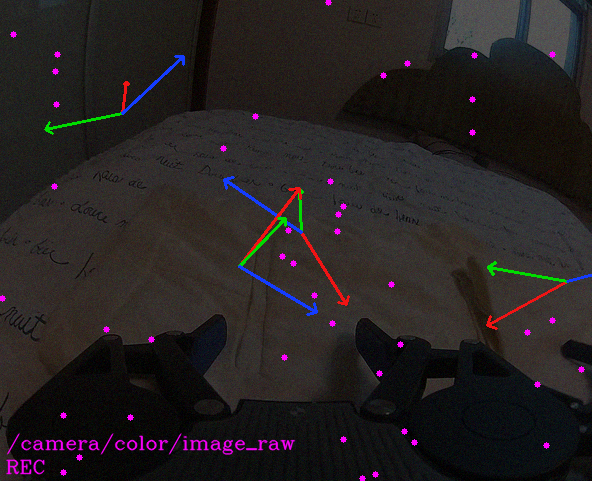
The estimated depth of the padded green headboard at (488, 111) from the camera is 1.211 m.
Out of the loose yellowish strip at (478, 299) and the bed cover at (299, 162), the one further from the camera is the bed cover.
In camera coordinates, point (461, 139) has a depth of 1.317 m.
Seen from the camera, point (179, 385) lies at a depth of 0.066 m.
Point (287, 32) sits 1.185 m from the camera.
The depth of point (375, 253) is 0.244 m.
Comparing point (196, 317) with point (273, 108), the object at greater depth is point (273, 108).
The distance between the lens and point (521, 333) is 0.183 m.
